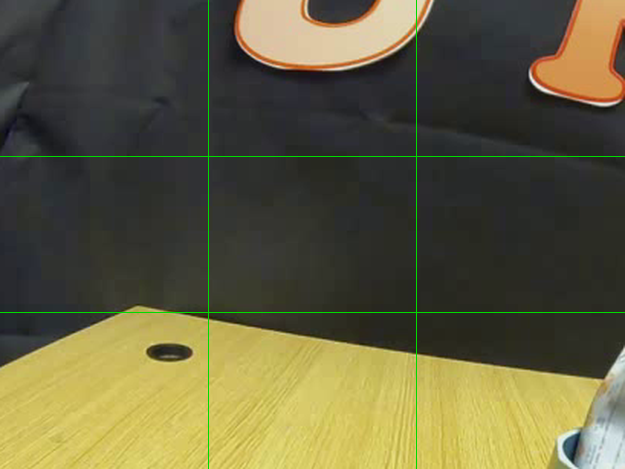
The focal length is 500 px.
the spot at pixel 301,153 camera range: 25.7 inches.
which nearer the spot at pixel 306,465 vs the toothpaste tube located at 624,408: The toothpaste tube located at 624,408.
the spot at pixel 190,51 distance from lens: 27.5 inches.
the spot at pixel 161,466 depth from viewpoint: 12.7 inches.
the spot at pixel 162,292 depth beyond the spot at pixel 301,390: 9.8 inches.
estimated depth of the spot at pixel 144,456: 13.2 inches.
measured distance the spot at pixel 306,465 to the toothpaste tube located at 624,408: 9.7 inches.
